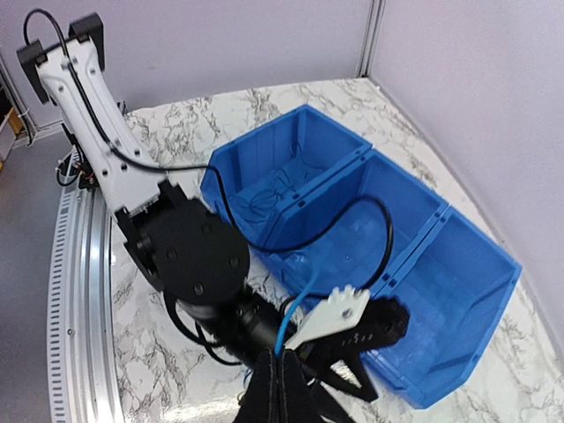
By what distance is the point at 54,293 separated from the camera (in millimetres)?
411

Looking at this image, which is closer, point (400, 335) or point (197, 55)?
point (400, 335)

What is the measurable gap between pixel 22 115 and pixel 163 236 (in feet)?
2.644

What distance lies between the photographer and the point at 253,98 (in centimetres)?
73.9

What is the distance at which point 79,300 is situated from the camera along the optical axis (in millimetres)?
408

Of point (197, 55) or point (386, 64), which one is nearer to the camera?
point (197, 55)

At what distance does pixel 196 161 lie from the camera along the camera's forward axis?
1.950 feet

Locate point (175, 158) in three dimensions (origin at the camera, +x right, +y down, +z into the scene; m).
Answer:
(-0.205, -0.105, 0.602)

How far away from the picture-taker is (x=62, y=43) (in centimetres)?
20.8

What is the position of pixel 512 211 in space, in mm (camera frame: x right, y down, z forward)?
(469, 4, 473)

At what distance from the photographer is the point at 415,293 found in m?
0.429

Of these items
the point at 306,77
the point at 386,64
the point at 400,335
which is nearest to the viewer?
the point at 400,335

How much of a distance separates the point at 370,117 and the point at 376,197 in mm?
295

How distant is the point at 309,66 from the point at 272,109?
0.246 metres

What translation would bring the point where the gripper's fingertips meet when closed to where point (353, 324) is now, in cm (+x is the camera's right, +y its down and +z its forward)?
(4.9, 2.2, 8.7)

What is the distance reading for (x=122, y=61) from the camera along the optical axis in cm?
66.2

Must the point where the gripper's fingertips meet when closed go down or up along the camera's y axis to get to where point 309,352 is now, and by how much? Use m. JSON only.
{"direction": "down", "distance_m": 0.057}

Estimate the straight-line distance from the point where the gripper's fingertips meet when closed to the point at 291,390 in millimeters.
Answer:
26

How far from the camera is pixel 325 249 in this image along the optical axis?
18.75 inches

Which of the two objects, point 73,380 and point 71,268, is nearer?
point 73,380

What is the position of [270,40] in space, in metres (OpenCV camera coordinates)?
(-0.013, -0.457, 0.737)

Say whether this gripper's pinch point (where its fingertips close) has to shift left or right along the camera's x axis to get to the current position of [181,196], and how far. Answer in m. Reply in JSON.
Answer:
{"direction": "left", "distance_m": 0.082}

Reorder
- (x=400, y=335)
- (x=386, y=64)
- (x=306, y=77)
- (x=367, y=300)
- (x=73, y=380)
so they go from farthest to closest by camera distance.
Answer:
1. (x=306, y=77)
2. (x=386, y=64)
3. (x=73, y=380)
4. (x=367, y=300)
5. (x=400, y=335)

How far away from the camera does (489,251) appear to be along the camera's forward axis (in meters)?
0.364

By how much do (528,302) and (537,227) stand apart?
14.1cm

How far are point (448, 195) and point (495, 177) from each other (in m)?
0.110

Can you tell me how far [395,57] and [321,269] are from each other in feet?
2.081
